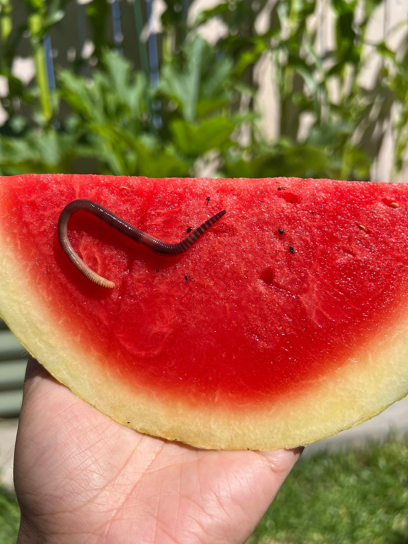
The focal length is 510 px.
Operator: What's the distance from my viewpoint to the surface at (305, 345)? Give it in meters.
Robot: roughly 0.182m
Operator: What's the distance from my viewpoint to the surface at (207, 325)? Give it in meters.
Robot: roughly 0.182m
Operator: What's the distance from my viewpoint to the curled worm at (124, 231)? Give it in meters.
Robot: roughly 0.180m
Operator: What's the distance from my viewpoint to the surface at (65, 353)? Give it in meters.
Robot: roughly 0.183m
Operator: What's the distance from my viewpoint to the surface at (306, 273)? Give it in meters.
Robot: roughly 0.183m
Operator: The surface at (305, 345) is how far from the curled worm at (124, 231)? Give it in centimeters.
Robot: roughly 7.6cm
